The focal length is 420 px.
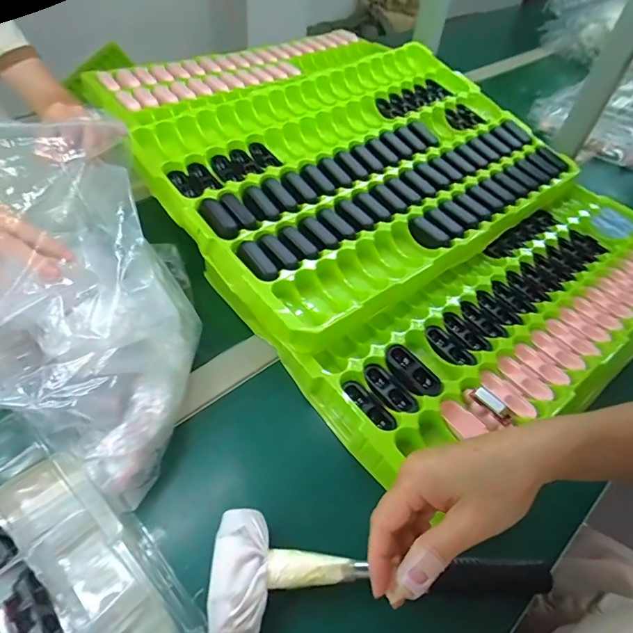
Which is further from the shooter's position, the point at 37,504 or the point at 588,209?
the point at 588,209

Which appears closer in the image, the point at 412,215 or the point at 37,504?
the point at 37,504

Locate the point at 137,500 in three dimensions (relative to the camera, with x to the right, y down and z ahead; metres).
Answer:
(-0.144, 0.147, 0.336)

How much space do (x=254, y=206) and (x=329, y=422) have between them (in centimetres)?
27.3

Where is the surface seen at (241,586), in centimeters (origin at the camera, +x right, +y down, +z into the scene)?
(-5.1, 18.3, 28.5)

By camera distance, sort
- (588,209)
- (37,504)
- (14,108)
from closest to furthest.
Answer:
(37,504)
(588,209)
(14,108)

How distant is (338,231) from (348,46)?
59.0 centimetres

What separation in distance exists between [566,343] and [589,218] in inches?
10.53

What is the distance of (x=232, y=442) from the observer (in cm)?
42.3

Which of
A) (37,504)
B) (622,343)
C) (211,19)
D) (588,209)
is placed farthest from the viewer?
(211,19)

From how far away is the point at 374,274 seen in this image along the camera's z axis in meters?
0.51

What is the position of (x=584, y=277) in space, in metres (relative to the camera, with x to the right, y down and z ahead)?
(0.350, -0.051, 0.548)

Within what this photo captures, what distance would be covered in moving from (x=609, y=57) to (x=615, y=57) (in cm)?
1.6

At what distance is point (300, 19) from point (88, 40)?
0.91 meters

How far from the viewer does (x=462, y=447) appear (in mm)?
262

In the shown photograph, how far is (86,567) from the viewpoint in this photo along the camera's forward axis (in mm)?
316

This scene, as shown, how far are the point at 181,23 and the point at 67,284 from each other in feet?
5.91

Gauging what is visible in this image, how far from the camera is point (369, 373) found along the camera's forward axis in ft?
1.44

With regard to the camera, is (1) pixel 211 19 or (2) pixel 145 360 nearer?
(2) pixel 145 360

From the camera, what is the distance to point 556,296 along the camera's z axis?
52.1 centimetres

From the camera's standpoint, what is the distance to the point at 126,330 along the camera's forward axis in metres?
0.34

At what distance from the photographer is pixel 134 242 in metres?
0.35

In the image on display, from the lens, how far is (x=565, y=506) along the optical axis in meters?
0.32
